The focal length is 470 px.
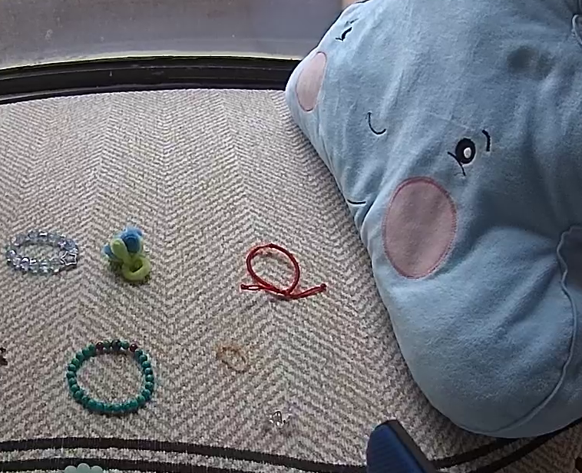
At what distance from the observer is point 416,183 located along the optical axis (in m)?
0.337

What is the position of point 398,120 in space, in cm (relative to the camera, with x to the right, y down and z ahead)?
(9.1, -9.4, 37.1)

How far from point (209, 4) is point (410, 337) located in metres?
0.576

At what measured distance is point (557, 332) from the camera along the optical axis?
24.6cm

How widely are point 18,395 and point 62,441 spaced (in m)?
0.050

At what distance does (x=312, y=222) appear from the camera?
1.507ft

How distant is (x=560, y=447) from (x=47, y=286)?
447mm

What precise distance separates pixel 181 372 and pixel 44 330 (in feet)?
0.371

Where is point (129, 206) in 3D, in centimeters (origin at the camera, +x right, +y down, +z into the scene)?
(-15.5, -3.1, 43.8)

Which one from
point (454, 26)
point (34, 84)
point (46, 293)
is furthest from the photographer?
point (34, 84)

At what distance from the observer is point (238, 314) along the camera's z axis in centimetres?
35.8

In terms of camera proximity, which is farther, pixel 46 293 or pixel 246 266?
pixel 246 266

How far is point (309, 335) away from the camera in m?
0.355

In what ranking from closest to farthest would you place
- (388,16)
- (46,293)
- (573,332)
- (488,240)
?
(573,332) < (488,240) < (46,293) < (388,16)

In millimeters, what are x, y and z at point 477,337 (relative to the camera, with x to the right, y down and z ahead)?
(118, 57, 271)

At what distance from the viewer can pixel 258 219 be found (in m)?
0.448

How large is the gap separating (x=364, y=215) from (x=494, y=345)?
0.175 metres

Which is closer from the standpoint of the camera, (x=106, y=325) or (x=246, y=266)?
(x=106, y=325)

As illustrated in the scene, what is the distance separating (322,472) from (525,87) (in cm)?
27.6

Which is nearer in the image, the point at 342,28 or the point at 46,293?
the point at 46,293

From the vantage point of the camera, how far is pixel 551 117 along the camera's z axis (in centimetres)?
25.2

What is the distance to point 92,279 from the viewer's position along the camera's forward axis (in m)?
0.361

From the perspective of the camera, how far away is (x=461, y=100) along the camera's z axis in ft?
0.998
